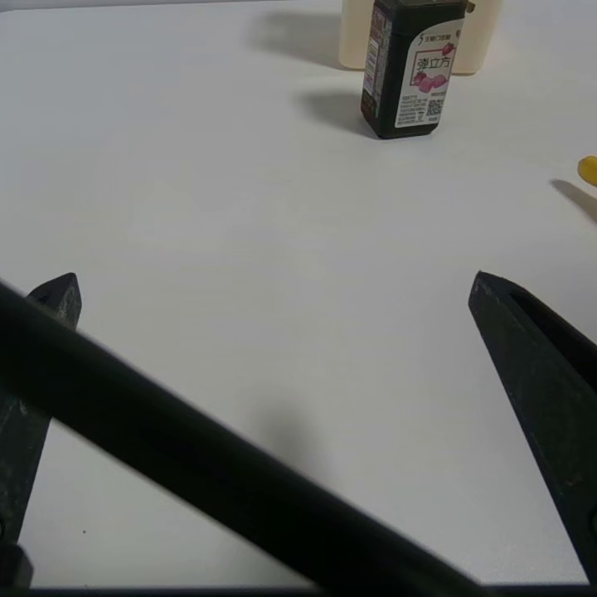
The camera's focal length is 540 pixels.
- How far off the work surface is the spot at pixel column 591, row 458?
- 9.5 cm
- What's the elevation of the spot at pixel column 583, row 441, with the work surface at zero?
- 9.5 cm
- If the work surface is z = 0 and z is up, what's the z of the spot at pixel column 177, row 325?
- 0.0 cm
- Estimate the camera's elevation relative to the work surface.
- 17.2 cm
